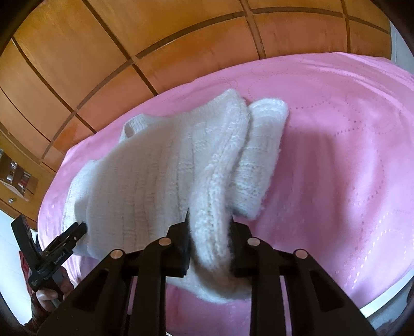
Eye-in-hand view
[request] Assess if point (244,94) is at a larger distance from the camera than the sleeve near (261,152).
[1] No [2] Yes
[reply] [2]
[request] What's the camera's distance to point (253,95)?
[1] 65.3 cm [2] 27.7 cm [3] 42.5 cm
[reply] [2]
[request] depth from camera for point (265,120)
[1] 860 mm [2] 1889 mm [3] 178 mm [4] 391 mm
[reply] [3]
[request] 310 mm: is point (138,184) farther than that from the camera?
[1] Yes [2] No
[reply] [2]
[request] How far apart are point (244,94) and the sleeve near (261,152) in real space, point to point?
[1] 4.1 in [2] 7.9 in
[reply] [2]
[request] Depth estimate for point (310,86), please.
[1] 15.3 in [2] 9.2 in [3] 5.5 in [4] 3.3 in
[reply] [2]
